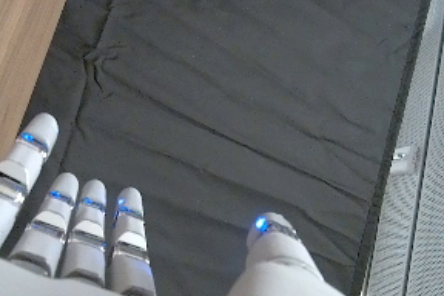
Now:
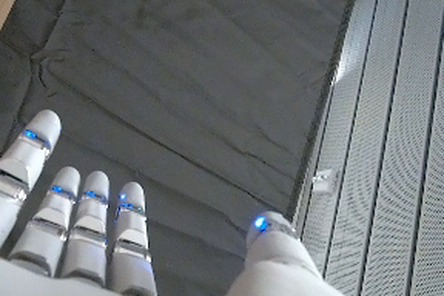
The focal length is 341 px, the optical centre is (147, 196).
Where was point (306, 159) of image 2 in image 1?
[392, 139]
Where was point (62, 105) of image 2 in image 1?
[120, 106]
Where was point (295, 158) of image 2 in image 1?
[379, 138]
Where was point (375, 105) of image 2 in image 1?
out of view
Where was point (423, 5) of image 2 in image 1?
out of view
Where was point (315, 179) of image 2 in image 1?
[390, 158]
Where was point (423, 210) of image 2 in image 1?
out of view
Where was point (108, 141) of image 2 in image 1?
[169, 139]
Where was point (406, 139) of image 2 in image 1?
out of view
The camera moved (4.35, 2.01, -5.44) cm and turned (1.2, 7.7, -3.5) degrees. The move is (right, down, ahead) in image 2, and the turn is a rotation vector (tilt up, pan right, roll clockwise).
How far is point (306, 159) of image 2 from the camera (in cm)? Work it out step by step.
In image 1: (392, 139)
Lens distortion: small
Without the rotation = (392, 139) rotated by (-1.2, -7.7, 3.5) degrees = (330, 163)
Parallax in x = 330 - 306 = 24 px
Pixels from centre = 330 - 147 = 183 px
Depth = (focal length * move right - pixels from centre * move ahead) / parallax = (341 * 4.35 - 183 * (-5.44)) / 24 = (1483.35 - (-995.52)) / 24 = 2478.87 / 24 = 103.3 cm
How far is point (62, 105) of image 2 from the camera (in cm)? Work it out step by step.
In image 1: (120, 106)
Lens distortion: small, but non-square pixels can throw off triangulation
Depth by eye ~ 72.2 cm
